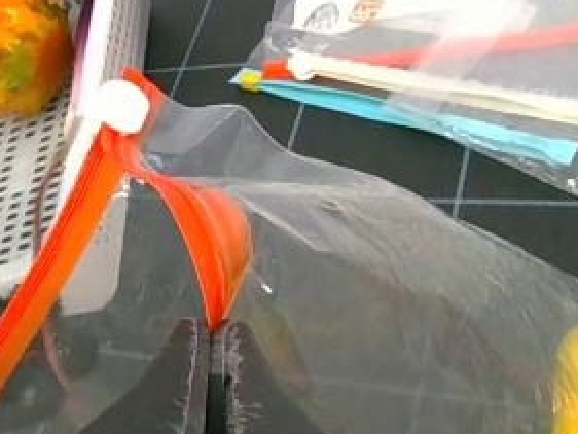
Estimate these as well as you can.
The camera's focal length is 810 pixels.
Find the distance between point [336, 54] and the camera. approximately 50.9cm
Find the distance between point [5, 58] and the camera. approximately 52.9cm
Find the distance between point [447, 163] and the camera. approximately 44.8cm
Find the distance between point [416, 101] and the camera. approximately 46.5cm
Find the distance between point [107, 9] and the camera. approximately 46.3cm
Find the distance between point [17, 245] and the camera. approximately 52.5cm
